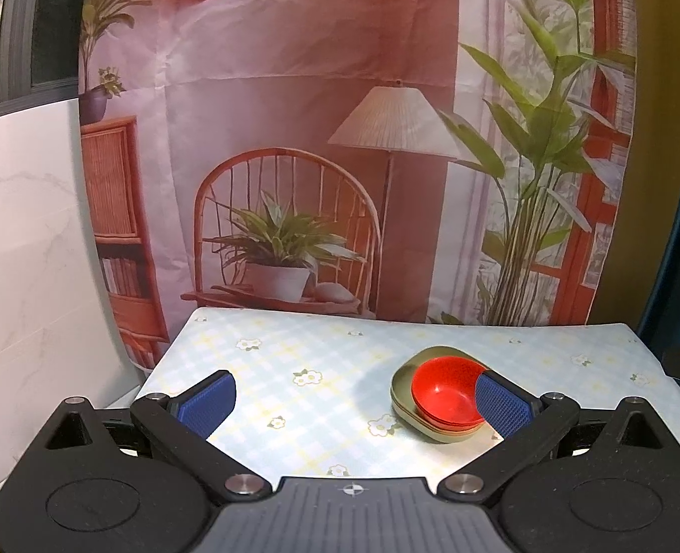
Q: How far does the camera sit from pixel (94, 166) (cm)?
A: 75.0
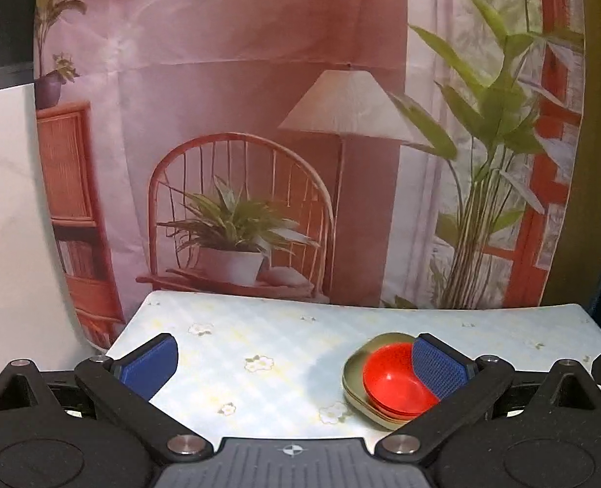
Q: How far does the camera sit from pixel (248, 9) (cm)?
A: 57.4
